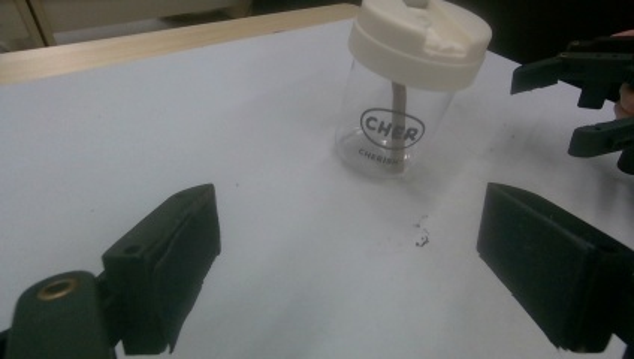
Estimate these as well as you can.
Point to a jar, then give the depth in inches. (407,96), 7.7 in
